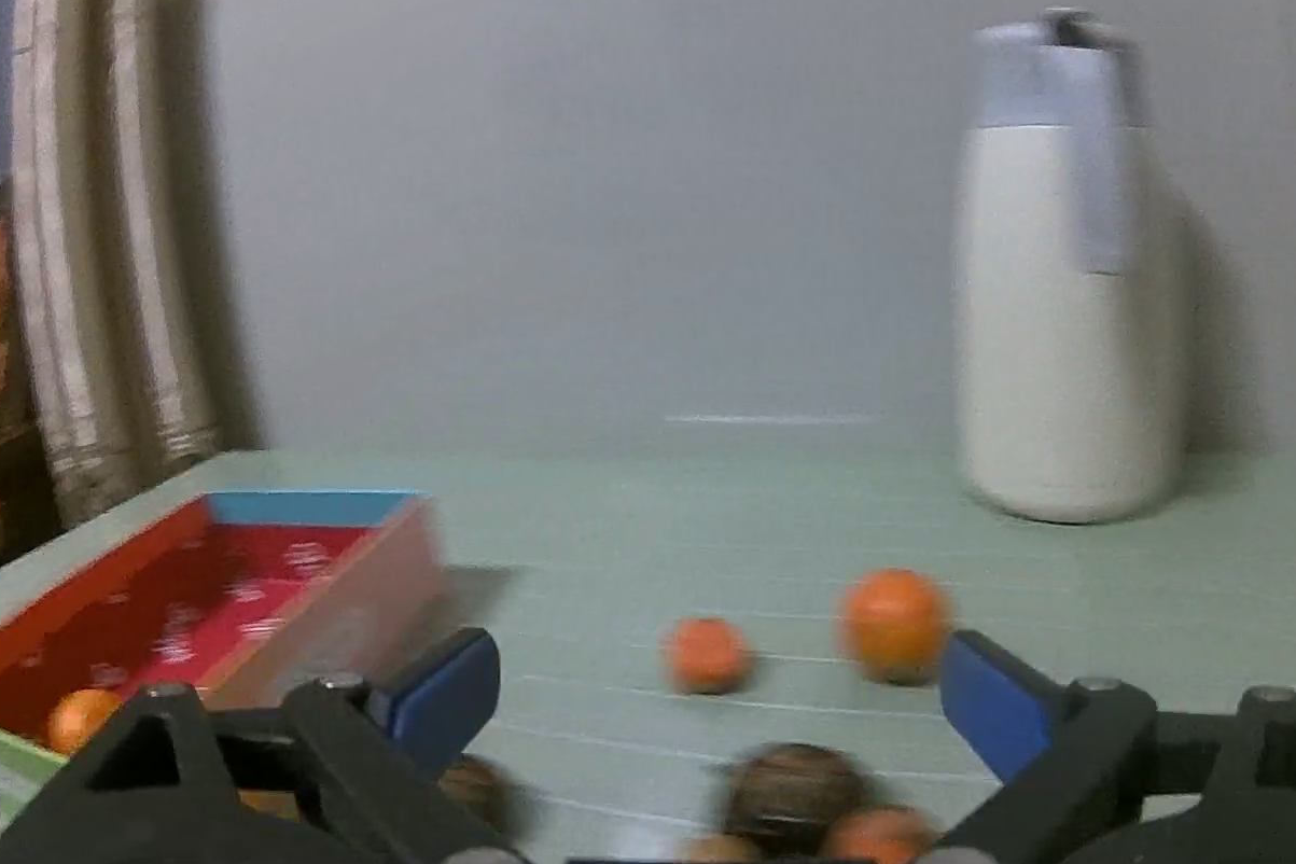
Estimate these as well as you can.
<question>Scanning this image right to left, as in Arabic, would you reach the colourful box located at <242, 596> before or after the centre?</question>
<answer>After</answer>
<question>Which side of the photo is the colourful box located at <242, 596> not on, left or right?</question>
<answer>Right</answer>
